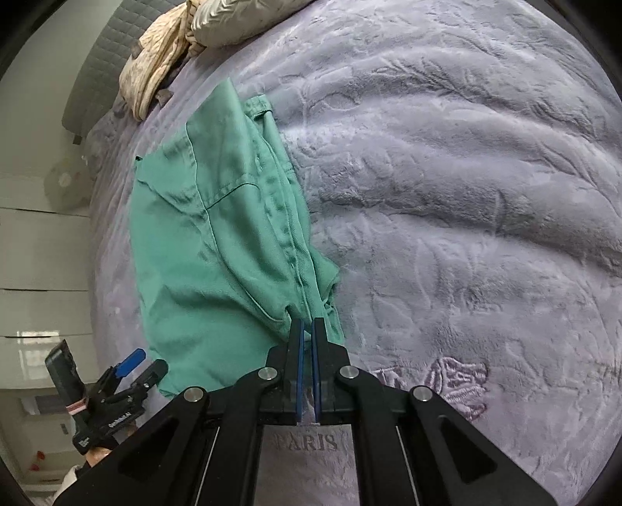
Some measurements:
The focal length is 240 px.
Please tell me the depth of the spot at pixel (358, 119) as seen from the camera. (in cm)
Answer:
15.4
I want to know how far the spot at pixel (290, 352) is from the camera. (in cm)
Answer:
9.5
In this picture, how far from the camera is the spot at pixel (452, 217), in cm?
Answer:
12.5
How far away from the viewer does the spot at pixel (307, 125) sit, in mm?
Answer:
173
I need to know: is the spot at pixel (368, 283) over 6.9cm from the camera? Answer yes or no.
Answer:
yes
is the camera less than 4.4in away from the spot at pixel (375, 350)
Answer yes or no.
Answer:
no
